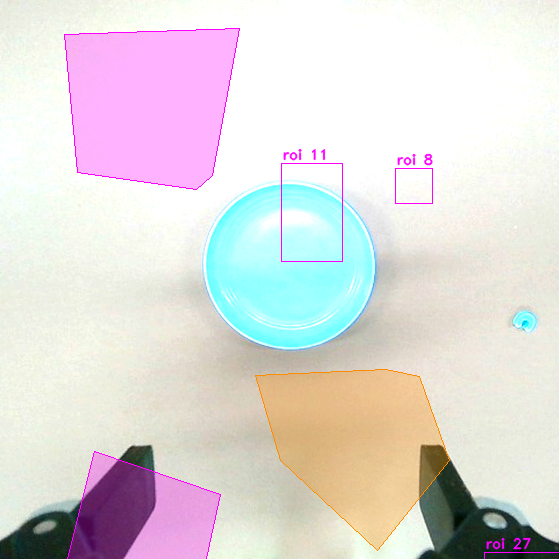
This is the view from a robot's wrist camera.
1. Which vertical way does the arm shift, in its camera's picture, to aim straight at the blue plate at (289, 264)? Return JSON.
{"value": "up"}
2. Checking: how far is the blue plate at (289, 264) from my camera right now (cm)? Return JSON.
{"value_cm": 54}
